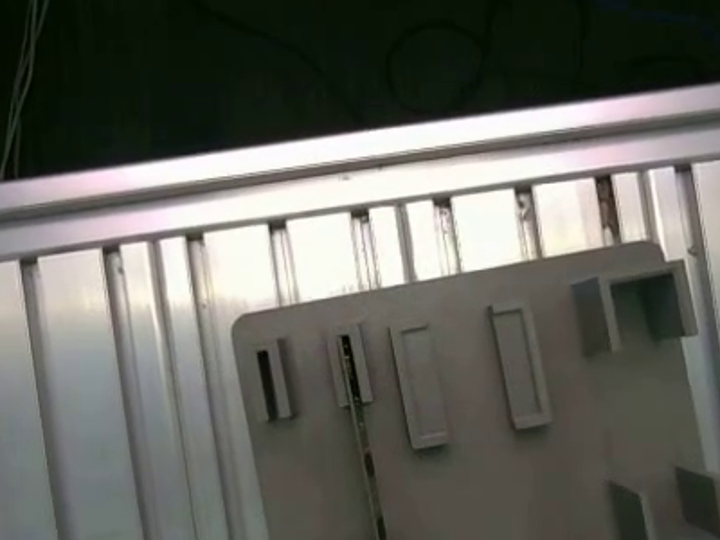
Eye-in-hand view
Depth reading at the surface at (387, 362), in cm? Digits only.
32.8
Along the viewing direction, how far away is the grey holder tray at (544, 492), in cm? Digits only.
32.1
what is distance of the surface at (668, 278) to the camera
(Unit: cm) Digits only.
30.0
